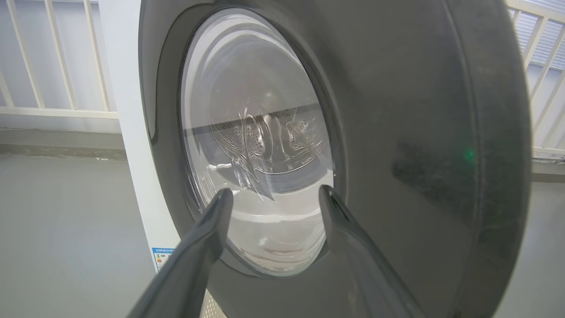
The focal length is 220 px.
(1) Are the camera and the spot at <91, 75> separated by more than 2000 millimetres? Yes or no?
Solution: No.
(2) Which is farther out, the spot at <96, 84> or the spot at <112, 204>?
Solution: The spot at <96, 84>.
(3) Can you see whether the spot at <107, 293> or the spot at <43, 135> is farther from the camera?
Solution: The spot at <43, 135>.
(4) Looking at this photo, what's the depth of the spot at <98, 122>, in mm? No need to be exact. Write numbers in words.
Solution: One thousand two hundred thirty millimetres.
(5) Please report the distance between the lens and the spot at <125, 120>. Use mm. No need to be exact. Write numbers in words.
Solution: Three hundred seventy-five millimetres.
